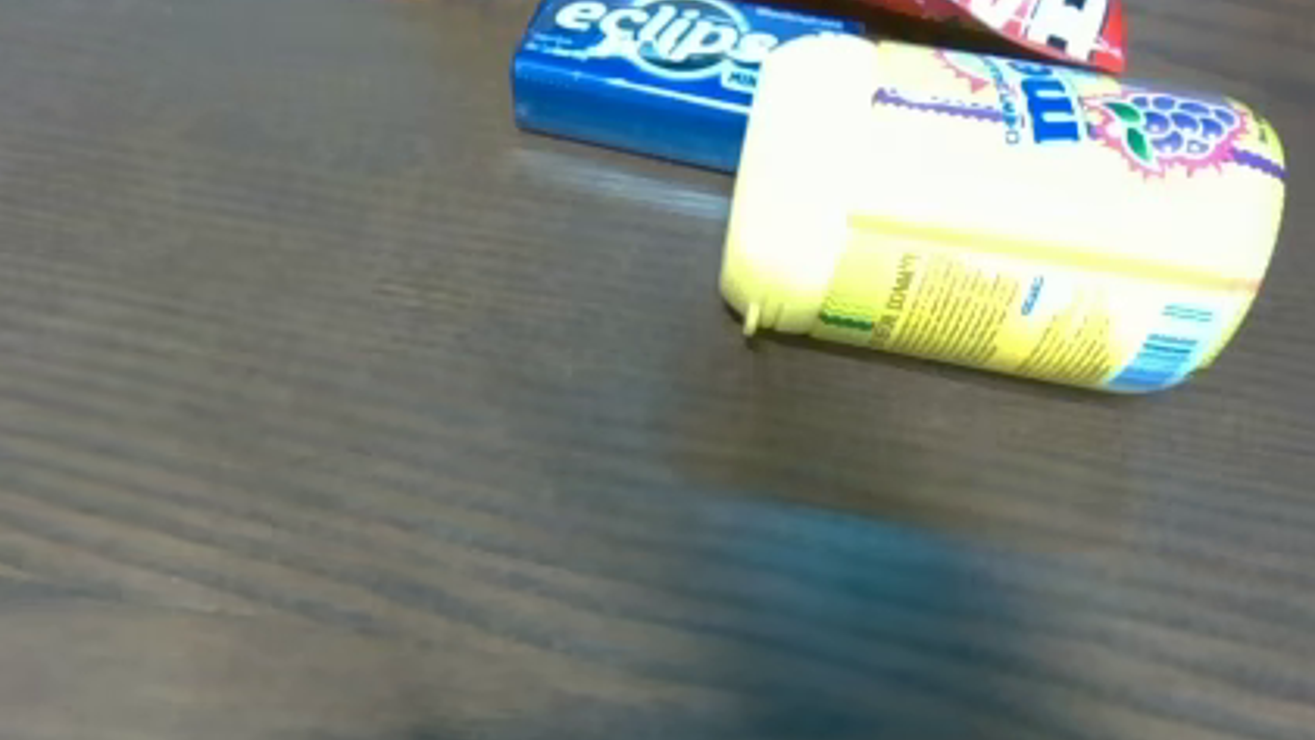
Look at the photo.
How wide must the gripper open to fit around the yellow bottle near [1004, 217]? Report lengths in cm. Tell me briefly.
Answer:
Looks like 5.4 centimetres.
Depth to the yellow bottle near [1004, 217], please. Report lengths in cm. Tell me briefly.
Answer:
Roughly 17.4 centimetres from the viewpoint.
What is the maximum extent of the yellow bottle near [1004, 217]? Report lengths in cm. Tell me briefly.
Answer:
About 9.2 centimetres, I think.
